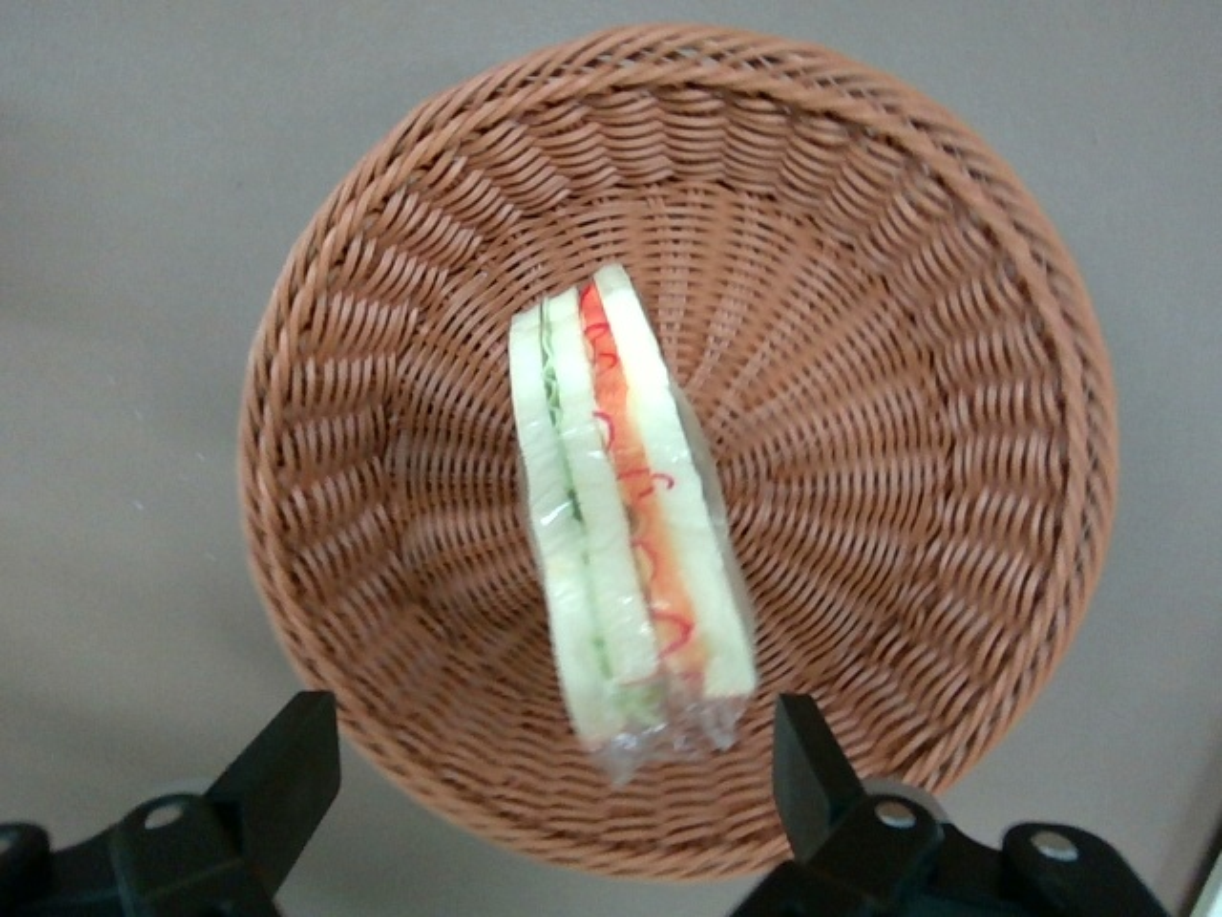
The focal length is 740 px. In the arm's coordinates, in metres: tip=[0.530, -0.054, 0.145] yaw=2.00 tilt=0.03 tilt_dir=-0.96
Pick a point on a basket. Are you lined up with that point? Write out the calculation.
Basket: pixel (898, 383)
Where the gripper would land: (572, 653)
Gap right in the image ≈ 0.115 m
Gap up in the image ≈ 0.063 m
Image right, in the arm's axes = (cos(yaw), sin(yaw)) = (cos(2.00), sin(2.00)) = (-0.416, 0.909)
Image up, in the arm's axes = (-sin(yaw), cos(yaw)) = (-0.909, -0.416)
Move = gap right × image right + gap up × image up = 0.115 × (-0.416, 0.909) + 0.063 × (-0.909, -0.416) = (-0.105, 0.078) m
New position = tip + move = (0.530, -0.054) + (-0.105, 0.078) = (0.425, 0.024) m
Length of the move = √((-0.105)² + 0.078²) = 0.131 m
Lined up (within 0.02 m)? 0.131 ≥ 0.02, so no
